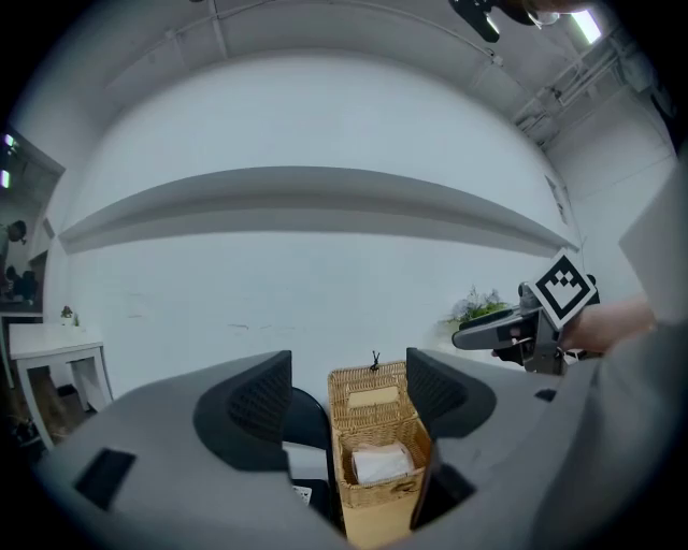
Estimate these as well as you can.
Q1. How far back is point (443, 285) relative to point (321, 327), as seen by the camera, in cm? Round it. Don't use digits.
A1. ten centimetres

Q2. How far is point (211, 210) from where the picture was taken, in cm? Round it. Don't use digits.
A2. fifty-four centimetres

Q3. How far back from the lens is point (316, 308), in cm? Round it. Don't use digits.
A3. fifty-four centimetres

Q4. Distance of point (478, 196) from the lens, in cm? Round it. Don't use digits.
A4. fifty-five centimetres

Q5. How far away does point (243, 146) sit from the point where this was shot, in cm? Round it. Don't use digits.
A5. forty-three centimetres

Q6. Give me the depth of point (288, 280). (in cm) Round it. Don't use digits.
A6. fifty-four centimetres

